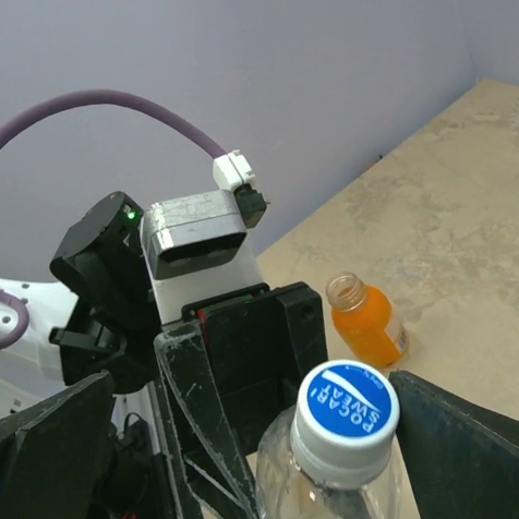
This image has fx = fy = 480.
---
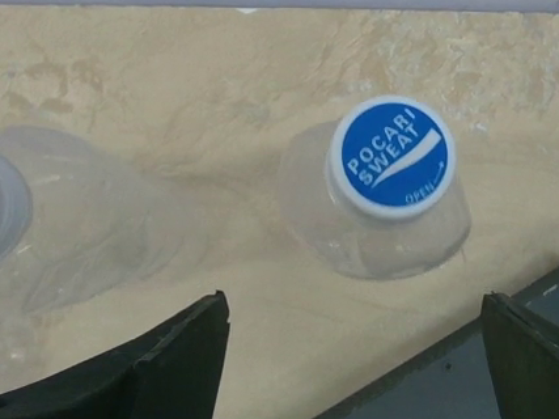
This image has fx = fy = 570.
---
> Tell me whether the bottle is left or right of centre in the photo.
left
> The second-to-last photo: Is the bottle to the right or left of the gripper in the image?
right
